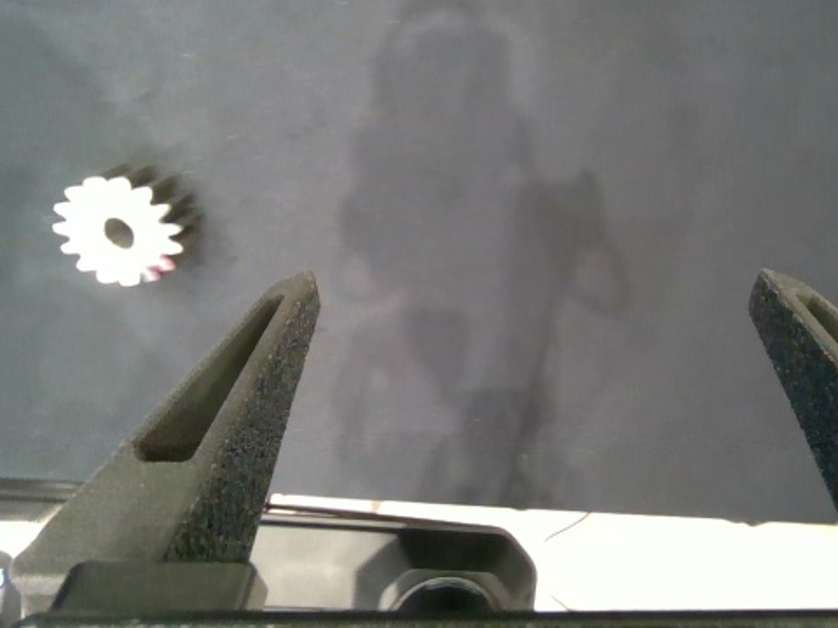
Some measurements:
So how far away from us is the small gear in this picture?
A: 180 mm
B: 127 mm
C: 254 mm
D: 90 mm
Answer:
C
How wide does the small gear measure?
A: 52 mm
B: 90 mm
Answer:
A
